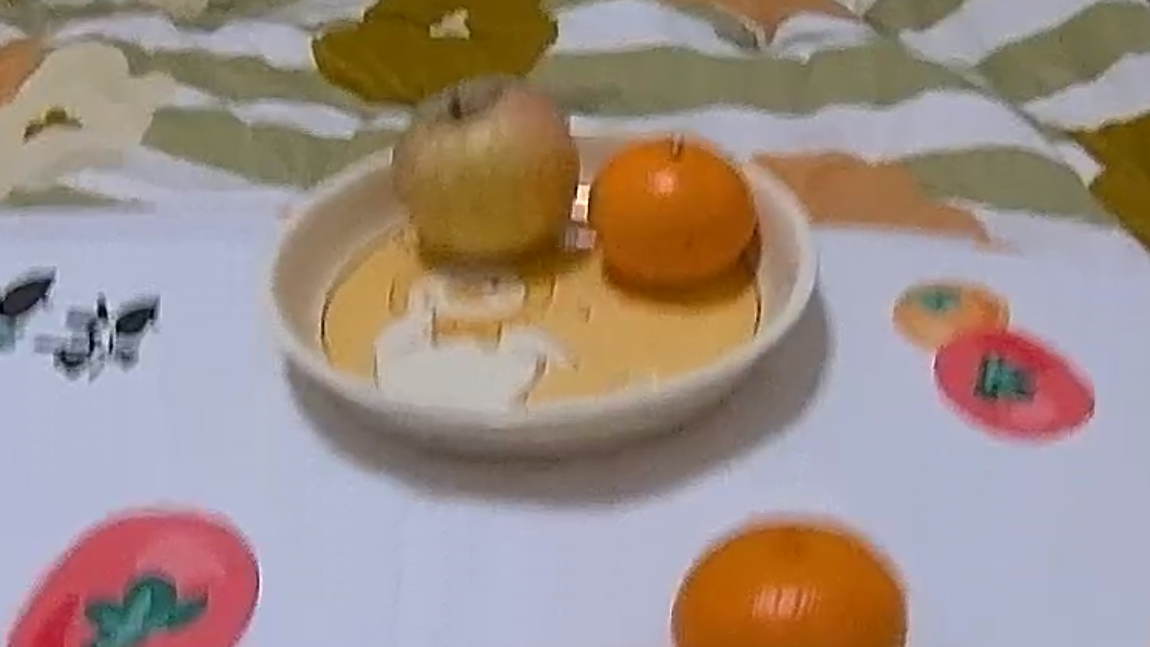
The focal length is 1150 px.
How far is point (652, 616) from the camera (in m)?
0.318
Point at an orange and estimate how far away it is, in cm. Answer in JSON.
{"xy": [789, 612], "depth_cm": 26.2}
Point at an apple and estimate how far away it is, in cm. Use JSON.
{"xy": [488, 159], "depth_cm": 41.1}
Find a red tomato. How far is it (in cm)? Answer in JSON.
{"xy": [145, 604], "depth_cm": 33.4}
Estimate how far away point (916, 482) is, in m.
0.350
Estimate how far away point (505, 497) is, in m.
0.359
